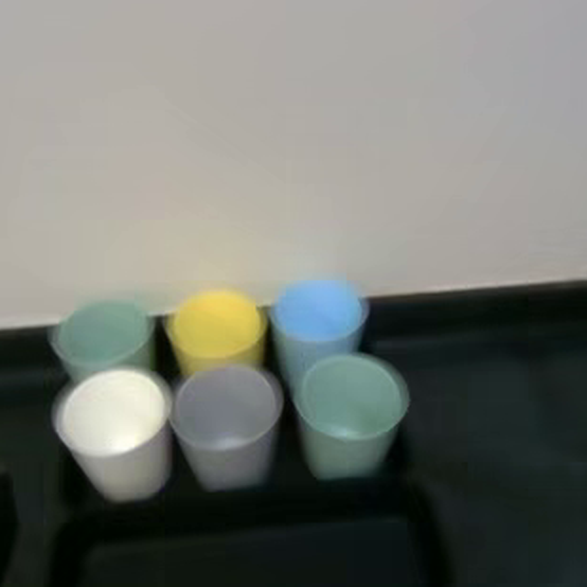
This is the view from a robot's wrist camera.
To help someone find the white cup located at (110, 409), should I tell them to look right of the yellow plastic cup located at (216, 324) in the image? no
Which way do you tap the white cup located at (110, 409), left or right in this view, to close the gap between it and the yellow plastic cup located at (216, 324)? right
